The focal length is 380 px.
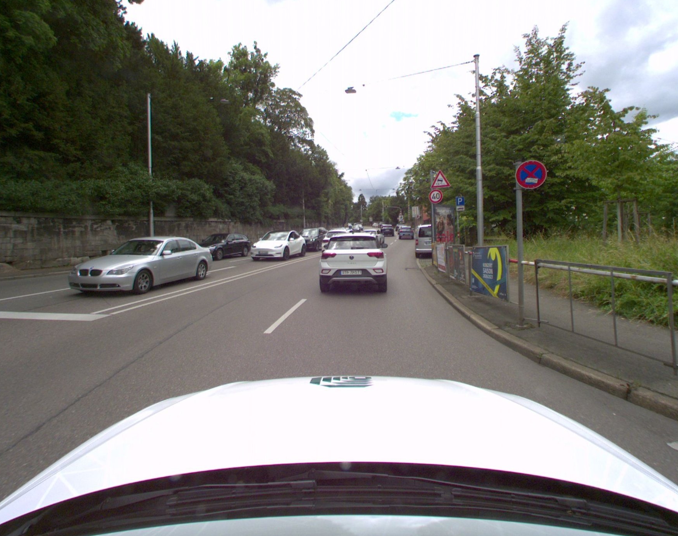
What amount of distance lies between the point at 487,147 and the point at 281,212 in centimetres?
2177

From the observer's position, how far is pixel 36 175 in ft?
49.1

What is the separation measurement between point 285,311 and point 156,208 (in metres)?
16.1

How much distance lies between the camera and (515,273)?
1037 centimetres

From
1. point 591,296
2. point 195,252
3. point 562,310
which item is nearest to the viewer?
point 562,310

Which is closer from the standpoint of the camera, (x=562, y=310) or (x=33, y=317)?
(x=562, y=310)

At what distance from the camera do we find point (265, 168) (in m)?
36.6

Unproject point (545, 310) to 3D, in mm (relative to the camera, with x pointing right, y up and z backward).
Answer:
(3545, -710, -6553)

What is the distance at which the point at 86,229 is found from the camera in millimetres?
16678

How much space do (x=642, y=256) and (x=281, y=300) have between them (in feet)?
22.9

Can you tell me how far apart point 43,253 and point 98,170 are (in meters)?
5.21

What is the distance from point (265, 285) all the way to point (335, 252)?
3.13 meters

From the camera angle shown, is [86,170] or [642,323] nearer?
[642,323]

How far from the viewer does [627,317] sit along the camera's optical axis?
5695mm

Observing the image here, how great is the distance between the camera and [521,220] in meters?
19.4

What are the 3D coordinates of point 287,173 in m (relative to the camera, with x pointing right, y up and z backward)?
(-5.50, 10.03, -39.54)

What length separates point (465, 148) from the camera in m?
20.5

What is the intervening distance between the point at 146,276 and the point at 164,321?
11.8 feet

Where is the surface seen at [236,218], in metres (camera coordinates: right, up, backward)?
(-7.91, 3.84, -28.74)

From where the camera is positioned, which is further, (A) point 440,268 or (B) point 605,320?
(A) point 440,268

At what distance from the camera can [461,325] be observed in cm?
644

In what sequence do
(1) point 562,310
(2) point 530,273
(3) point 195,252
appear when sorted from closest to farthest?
1. (1) point 562,310
2. (2) point 530,273
3. (3) point 195,252

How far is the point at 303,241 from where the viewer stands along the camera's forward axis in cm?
2284
